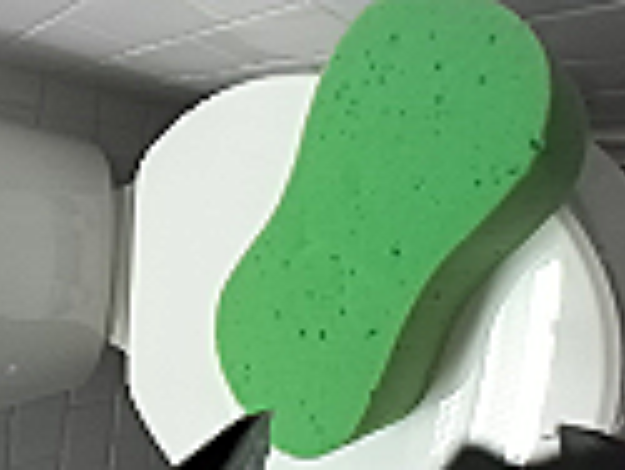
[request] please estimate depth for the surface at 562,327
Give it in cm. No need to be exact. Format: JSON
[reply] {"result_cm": 19}
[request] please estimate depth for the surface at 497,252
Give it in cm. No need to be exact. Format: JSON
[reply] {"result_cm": 19}
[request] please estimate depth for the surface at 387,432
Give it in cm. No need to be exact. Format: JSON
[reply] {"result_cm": 25}
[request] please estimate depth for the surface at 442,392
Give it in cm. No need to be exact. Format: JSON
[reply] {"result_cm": 22}
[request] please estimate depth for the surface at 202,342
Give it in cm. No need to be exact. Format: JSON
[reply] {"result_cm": 39}
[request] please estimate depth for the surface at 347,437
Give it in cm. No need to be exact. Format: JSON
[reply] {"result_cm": 20}
